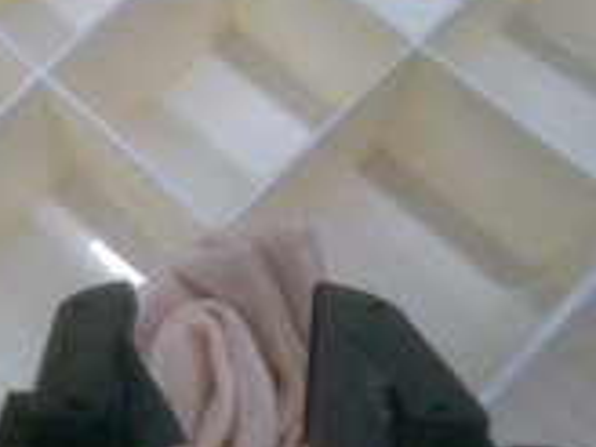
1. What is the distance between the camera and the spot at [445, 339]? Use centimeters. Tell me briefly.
Maybe 21.1 centimetres.
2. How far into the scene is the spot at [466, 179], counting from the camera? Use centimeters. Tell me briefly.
21.1 centimetres, roughly.
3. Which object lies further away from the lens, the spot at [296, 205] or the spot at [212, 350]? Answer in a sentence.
The spot at [296, 205] is more distant.
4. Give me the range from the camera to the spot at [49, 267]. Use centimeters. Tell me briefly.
21.0 centimetres or so.
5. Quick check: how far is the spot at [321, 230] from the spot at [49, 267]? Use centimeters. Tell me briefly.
Somewhere around 7.5 centimetres.
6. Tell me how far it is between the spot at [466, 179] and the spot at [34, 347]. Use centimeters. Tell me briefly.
Close to 12.0 centimetres.
